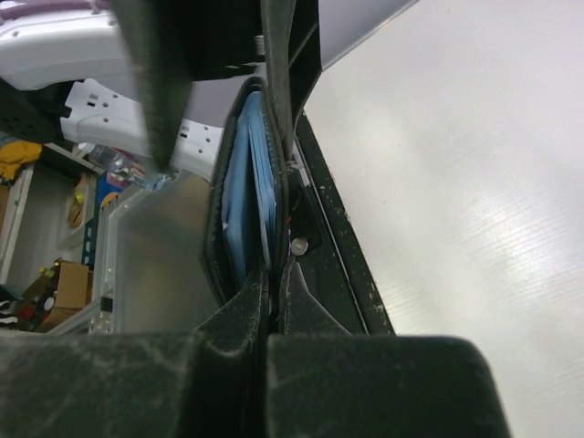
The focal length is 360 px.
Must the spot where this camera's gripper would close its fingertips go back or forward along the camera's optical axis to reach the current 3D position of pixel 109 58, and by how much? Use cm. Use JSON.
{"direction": "forward", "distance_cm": 15.6}

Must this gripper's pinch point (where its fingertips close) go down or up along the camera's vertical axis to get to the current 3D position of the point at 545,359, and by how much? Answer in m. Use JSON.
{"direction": "down", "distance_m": 0.109}

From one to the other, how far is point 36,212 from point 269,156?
2.905m

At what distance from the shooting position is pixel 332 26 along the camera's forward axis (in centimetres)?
66.7

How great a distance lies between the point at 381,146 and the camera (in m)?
0.527

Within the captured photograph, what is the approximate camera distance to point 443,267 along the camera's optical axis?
1.351 feet

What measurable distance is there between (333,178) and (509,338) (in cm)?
31.3

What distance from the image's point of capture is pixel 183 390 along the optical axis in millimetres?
34

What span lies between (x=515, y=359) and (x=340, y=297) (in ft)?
0.663

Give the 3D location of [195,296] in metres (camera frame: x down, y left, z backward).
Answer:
(0.131, 0.172, -0.622)

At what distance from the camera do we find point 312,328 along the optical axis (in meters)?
0.079

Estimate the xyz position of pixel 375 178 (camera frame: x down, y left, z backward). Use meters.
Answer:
(-0.061, -0.116, -0.511)

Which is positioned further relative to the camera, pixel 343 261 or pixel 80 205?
pixel 80 205

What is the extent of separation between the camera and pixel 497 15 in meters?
0.502

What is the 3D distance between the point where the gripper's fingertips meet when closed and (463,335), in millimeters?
308

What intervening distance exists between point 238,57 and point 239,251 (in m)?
0.116

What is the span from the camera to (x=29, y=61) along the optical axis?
305mm

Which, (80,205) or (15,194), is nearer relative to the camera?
(15,194)

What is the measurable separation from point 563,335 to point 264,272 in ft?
1.124

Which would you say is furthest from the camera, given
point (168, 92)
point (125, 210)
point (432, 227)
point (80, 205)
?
point (80, 205)

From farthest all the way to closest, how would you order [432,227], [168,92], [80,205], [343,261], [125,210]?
[80,205] > [125,210] > [343,261] > [432,227] > [168,92]

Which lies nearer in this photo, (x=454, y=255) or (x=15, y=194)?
(x=454, y=255)

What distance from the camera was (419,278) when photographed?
42.3cm

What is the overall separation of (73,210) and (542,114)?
9.213ft

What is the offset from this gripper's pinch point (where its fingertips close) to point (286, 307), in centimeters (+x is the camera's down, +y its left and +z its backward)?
(0.3, -0.4, 5.6)

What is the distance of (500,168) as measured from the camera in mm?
418

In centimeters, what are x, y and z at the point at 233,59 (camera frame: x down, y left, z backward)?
(-8.5, 3.2, -18.8)
